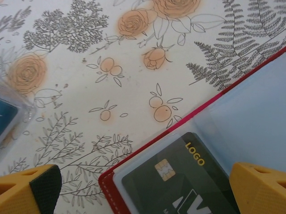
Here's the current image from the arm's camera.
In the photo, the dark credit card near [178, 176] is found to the right of the gripper.
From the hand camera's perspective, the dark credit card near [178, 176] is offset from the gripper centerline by 0.011 metres down.
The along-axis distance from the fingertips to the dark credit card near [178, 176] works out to 0.008 metres.
